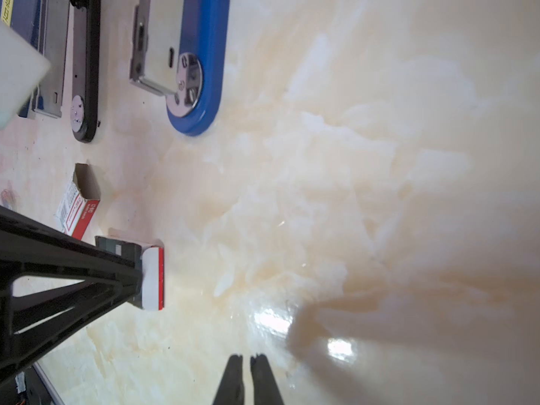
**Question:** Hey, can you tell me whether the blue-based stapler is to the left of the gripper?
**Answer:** yep

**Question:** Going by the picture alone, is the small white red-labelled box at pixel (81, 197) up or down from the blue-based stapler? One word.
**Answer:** down

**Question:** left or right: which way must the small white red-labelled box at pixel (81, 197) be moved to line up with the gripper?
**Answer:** right

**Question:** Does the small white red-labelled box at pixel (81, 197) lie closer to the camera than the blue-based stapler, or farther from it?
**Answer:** farther

